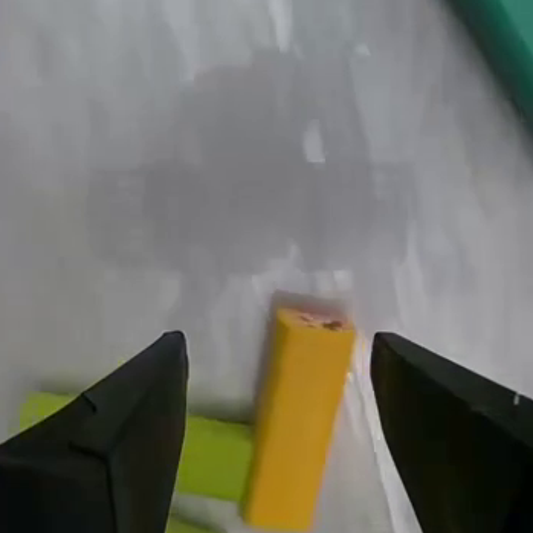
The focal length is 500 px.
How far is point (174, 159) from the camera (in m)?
0.153
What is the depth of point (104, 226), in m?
0.159
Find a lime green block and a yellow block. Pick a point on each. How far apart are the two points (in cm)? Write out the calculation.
Lime green block: at (216, 457), depth ≈ 16.6 cm
Yellow block: at (313, 338), depth ≈ 15.3 cm
Difference in the image plane ≈ 5.2 cm
Depth difference = 16.6 − 15.3 = 1.3 cm
Straight-line distance = √(difference in the image plane² + depth difference²) = √(5.2² + 1.3²) = 5.4 cm
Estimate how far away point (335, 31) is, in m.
0.142
